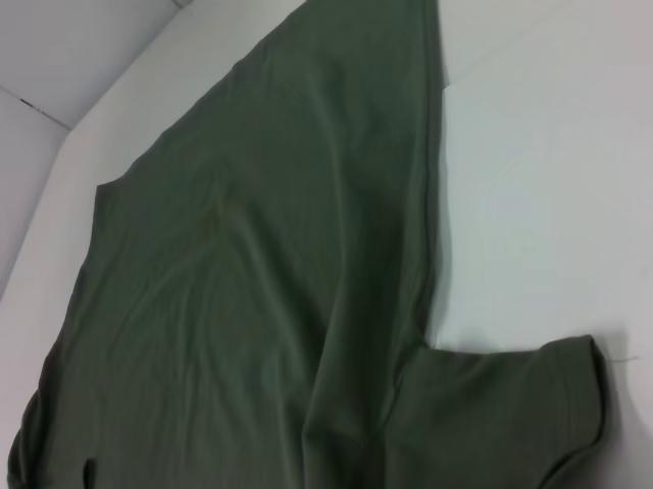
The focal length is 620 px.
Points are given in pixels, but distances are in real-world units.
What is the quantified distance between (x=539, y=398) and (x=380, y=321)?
9.7 centimetres

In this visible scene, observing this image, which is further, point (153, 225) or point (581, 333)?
point (153, 225)

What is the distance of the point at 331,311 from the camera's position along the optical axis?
0.352 meters

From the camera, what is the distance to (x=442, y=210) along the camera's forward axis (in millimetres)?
330

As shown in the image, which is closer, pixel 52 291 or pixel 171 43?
pixel 52 291

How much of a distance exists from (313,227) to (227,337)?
99mm

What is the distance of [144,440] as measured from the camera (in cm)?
44.8

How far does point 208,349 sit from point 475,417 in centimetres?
23.4

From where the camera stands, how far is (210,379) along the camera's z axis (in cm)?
41.8

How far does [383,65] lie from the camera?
0.446 m

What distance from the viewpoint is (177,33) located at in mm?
934

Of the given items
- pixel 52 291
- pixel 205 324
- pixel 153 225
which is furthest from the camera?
pixel 52 291

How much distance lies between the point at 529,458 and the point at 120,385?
0.379m

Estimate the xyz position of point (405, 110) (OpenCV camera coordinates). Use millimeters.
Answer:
(47, -88, 397)

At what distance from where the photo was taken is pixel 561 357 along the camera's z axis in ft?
0.788

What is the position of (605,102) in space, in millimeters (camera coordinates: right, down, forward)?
(125, -66, 286)

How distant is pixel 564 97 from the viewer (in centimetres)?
30.5

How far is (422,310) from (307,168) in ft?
0.616

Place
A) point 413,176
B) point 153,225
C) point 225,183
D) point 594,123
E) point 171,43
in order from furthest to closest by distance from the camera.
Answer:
point 171,43, point 153,225, point 225,183, point 413,176, point 594,123

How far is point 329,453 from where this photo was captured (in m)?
0.295

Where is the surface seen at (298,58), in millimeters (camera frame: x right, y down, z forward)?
(-31, -171, 563)

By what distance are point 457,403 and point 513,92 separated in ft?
0.562

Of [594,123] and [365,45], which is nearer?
[594,123]
